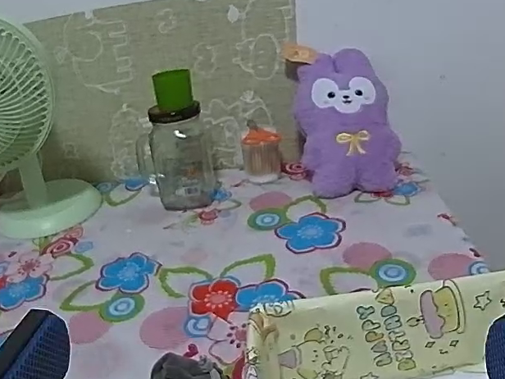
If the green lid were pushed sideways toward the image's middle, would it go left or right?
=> right
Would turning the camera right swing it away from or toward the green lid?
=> away from
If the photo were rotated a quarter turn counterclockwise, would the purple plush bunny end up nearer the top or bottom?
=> top
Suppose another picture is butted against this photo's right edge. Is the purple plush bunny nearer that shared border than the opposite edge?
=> yes
